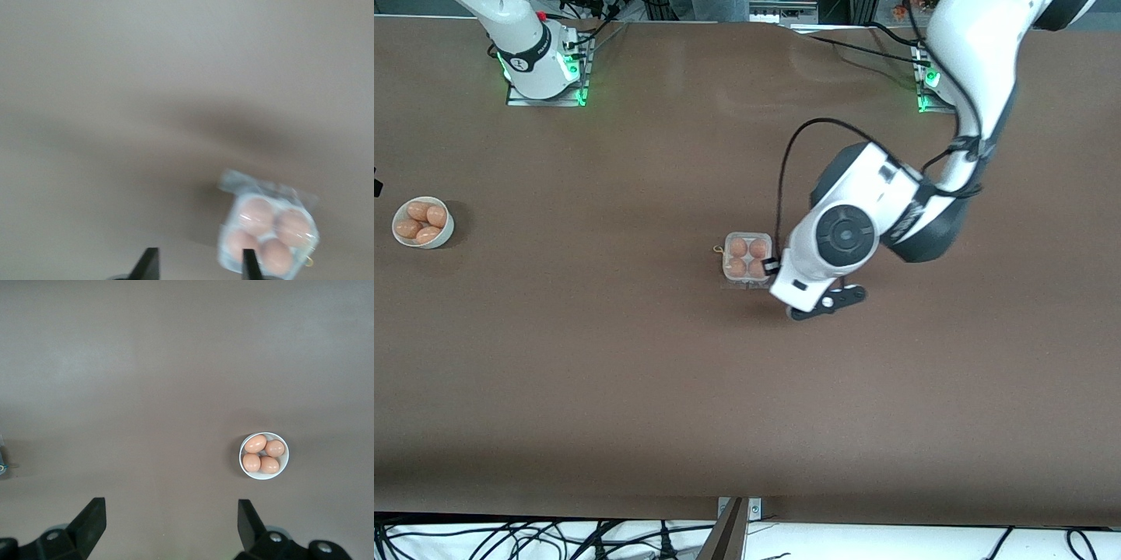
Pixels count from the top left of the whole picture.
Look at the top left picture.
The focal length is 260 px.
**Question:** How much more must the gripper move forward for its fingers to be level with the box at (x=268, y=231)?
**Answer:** 0.149 m.

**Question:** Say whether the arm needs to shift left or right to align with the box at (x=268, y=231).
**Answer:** Right.

